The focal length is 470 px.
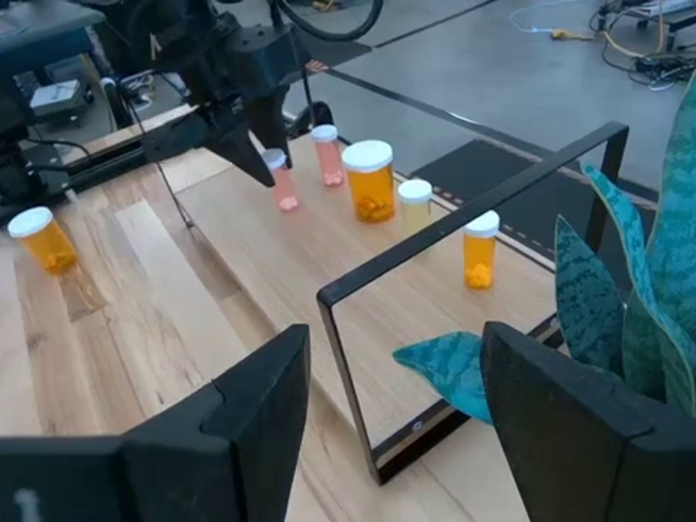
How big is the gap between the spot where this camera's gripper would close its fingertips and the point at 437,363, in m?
0.03

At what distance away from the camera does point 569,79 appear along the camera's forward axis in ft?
8.81

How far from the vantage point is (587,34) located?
3135mm

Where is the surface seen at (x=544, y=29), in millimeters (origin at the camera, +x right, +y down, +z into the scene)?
(1412, -1663, 3348)

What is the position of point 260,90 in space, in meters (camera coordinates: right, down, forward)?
(-0.071, -0.138, 0.381)

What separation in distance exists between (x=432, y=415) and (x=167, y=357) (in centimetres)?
25.1

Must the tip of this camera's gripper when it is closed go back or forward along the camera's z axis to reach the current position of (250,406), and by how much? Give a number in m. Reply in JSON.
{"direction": "back", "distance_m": 0.042}

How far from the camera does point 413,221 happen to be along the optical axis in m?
0.40

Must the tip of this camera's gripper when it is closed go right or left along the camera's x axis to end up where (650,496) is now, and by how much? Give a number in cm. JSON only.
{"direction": "right", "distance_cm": 2.3}

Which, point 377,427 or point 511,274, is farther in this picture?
point 511,274

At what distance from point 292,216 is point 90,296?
0.789ft

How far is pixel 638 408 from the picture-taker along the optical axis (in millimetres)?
65

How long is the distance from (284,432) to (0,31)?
1.29 meters

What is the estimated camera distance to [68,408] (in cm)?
40.1

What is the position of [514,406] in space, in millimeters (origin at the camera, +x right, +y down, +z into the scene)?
(31, 27, 87)

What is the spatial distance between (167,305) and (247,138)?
19.1cm

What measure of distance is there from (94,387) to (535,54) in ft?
10.93

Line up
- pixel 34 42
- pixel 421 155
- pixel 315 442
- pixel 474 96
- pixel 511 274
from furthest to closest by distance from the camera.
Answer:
pixel 474 96 → pixel 421 155 → pixel 34 42 → pixel 511 274 → pixel 315 442

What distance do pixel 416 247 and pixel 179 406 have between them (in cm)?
15.8

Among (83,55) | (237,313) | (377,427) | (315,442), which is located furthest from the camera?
(83,55)

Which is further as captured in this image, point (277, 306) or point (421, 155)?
point (421, 155)

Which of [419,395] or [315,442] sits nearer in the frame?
[419,395]

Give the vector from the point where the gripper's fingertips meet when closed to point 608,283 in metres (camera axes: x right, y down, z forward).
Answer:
(0.097, -0.010, 0.086)

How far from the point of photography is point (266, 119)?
17.40 inches

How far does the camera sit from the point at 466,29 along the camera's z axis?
3.63 meters

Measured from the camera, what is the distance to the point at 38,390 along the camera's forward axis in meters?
0.42

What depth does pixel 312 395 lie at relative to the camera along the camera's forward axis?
0.37 metres
